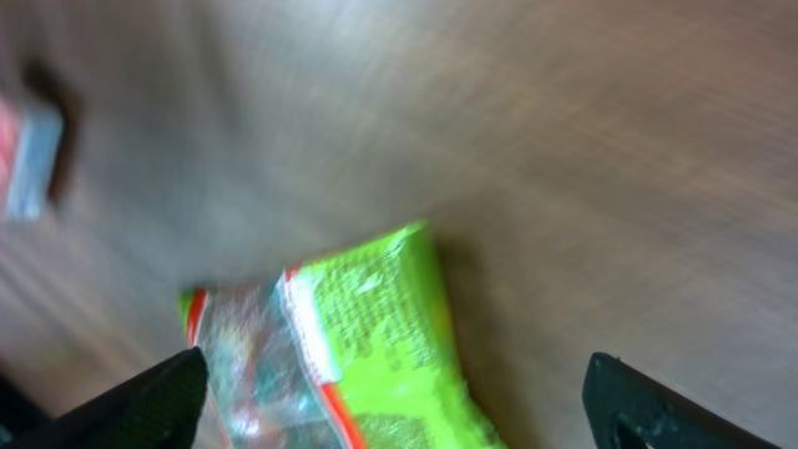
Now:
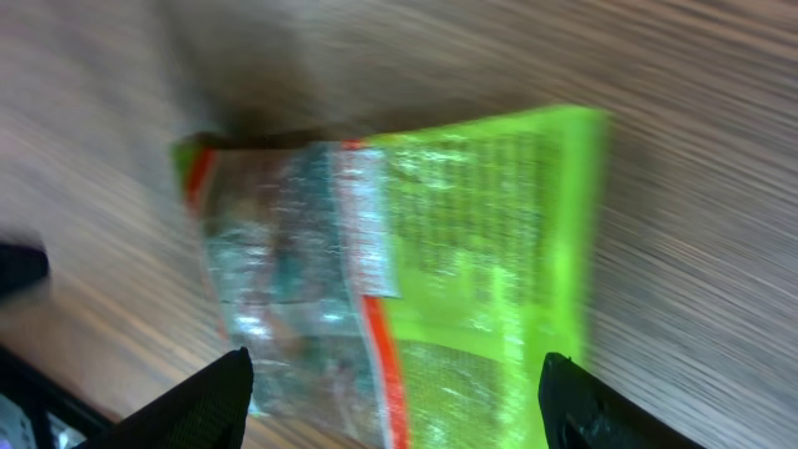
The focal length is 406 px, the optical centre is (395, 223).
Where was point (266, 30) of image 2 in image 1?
[372, 161]
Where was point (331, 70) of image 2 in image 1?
[425, 200]
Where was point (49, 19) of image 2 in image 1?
[169, 121]
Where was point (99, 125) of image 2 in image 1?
[192, 210]
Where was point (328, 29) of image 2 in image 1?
[428, 169]
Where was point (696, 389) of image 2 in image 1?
out of view
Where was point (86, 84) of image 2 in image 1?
[190, 175]
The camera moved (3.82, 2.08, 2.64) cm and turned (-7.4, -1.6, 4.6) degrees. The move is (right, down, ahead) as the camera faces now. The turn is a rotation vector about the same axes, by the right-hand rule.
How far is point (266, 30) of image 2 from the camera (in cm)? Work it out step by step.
Match in image 1: (372, 161)
Lens distortion: small
With the camera's turn undone = (372, 161) rotated by (7.4, 1.6, -4.6) degrees = (376, 108)
Shift in x = 376 - 266 = 110 px
Pixels from centre = 376 - 395 = -19 px
Depth = (focal length · move right - pixels from centre · move ahead) / shift = (406 · 3.82 - (-19) · 2.64) / 110 = (1550.92 - (-50.16)) / 110 = 1601.08 / 110 = 14.6 cm
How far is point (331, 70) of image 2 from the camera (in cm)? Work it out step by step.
Match in image 1: (425, 200)
Lens distortion: small
With the camera's turn undone = (425, 200) rotated by (7.4, 1.6, -4.6) degrees = (433, 144)
Shift in x = 433 - 331 = 102 px
Pixels from centre = 433 - 395 = 38 px
Depth = (focal length · move right - pixels from centre · move ahead) / shift = (406 · 3.82 - 38 · 2.64) / 102 = (1550.92 - 100.32) / 102 = 1450.6 / 102 = 14.2 cm
